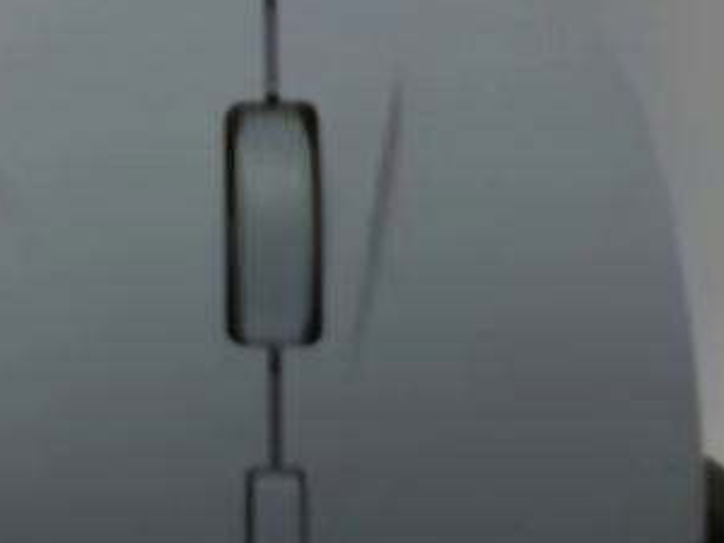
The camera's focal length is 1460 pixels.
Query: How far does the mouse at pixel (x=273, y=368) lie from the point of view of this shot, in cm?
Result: Depth: 9.8 cm.
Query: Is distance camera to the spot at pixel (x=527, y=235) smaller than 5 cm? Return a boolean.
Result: false
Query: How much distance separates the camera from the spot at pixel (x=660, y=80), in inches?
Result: The spot at pixel (x=660, y=80) sits about 6.4 in away.
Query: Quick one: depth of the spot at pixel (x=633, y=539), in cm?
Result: Looks like 10.2 cm.
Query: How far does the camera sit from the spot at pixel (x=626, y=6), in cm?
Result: Depth: 16.0 cm.
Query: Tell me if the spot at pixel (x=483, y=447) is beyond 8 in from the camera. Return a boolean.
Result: false
